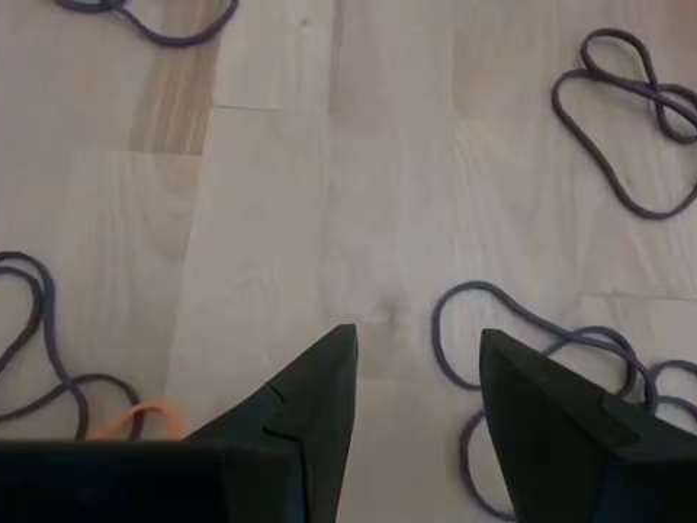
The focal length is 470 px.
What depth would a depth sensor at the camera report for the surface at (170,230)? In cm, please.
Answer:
around 16.6 centimetres
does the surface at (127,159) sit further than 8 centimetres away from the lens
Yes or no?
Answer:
yes
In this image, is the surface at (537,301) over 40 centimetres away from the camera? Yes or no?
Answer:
no
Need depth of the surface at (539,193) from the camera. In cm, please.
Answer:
around 17.2 centimetres
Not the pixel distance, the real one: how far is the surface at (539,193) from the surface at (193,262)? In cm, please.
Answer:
around 12.7 centimetres
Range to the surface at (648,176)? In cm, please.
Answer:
around 17.5 centimetres
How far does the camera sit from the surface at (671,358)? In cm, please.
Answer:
around 15.6 centimetres
